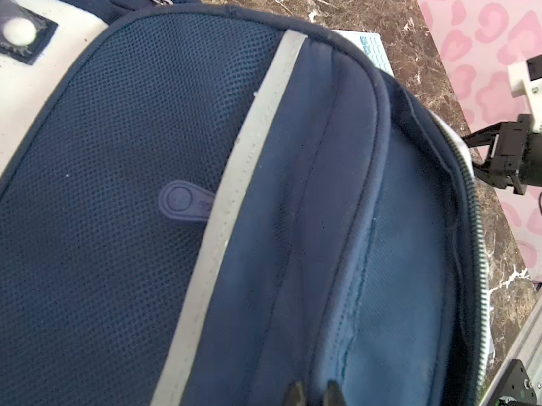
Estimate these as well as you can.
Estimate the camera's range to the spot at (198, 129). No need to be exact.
around 0.14 meters
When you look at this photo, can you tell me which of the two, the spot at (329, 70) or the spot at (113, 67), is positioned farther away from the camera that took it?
the spot at (113, 67)
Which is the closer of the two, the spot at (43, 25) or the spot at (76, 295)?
the spot at (76, 295)
